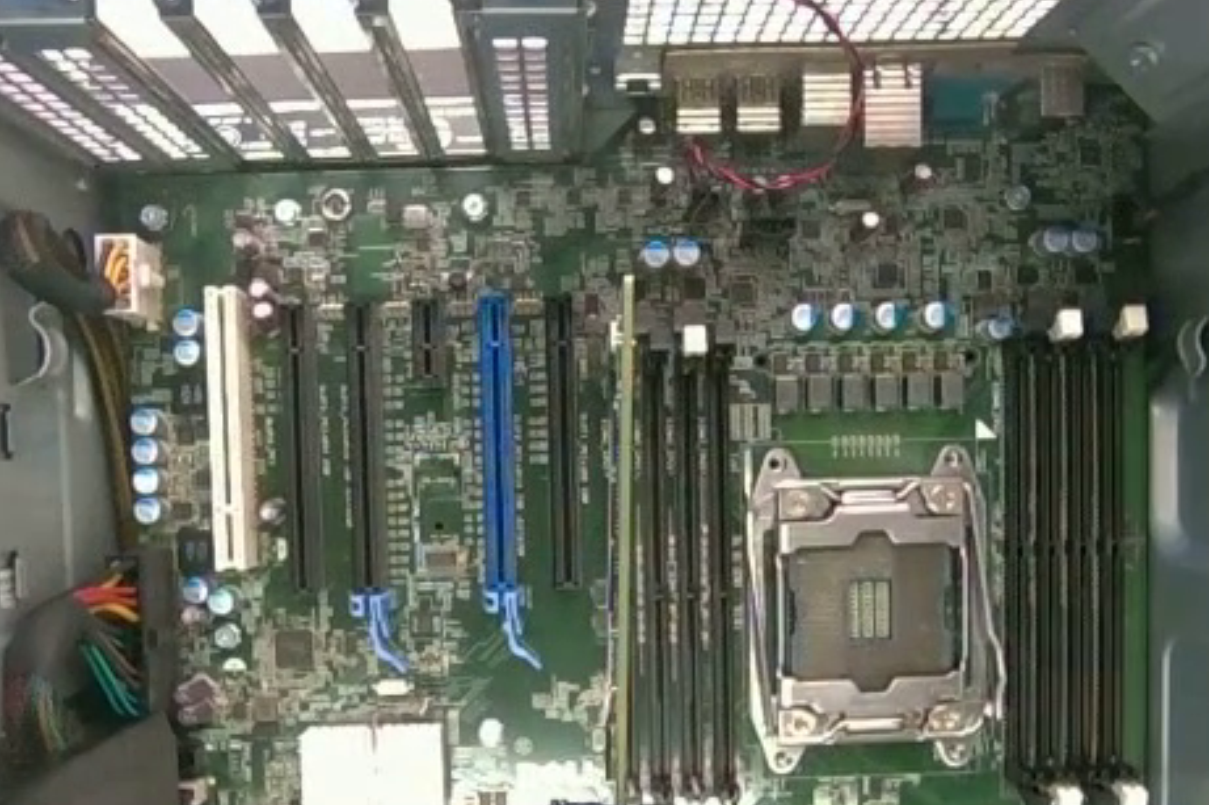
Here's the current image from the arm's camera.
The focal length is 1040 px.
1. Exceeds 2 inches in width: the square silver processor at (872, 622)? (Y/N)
Y
